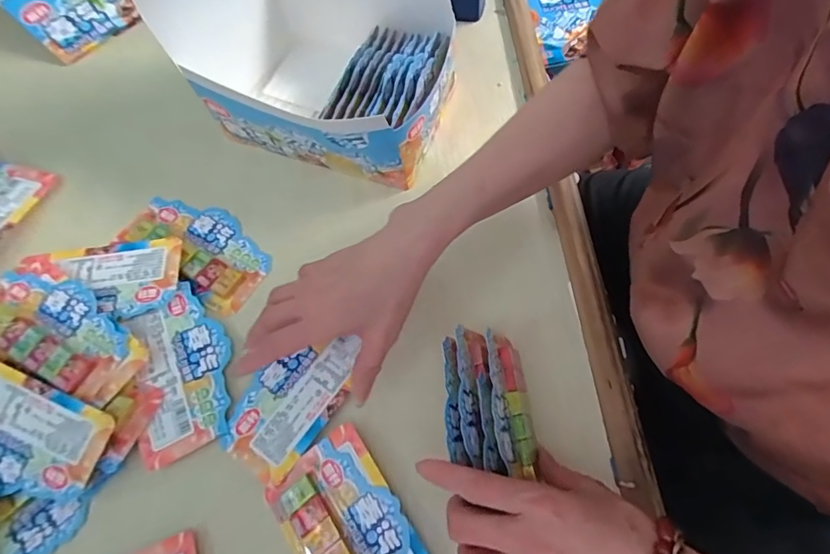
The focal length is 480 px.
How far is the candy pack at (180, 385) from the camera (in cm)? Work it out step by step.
Edges: (168, 289), (193, 453)
Real span ≈ 13.4 cm
Span in the image = √((193 - 168)² + (453 - 289)²) = 166 px
Distance = focal length · real span / span in the image = 480 · 13.4 / 166 = 38.7 cm
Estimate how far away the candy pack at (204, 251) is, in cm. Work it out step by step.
Edges: (146, 207), (254, 290)
Real span ≈ 12.6 cm
Span in the image = √((254 - 146)² + (290 - 207)²) = 136 px
Distance = focal length · real span / span in the image = 480 · 12.6 / 136 = 44.5 cm
